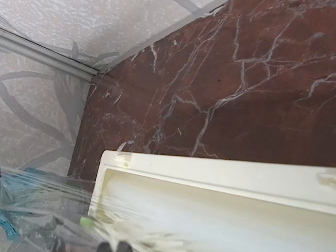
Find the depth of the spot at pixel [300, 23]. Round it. approx. 30 centimetres
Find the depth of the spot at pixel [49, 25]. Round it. approx. 59 centimetres
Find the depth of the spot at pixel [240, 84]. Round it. approx. 34 centimetres
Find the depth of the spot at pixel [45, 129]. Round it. approx. 71 centimetres
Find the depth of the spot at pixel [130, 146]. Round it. approx. 49 centimetres
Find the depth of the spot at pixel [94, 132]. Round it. approx. 64 centimetres
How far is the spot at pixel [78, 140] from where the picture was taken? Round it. approx. 70 centimetres
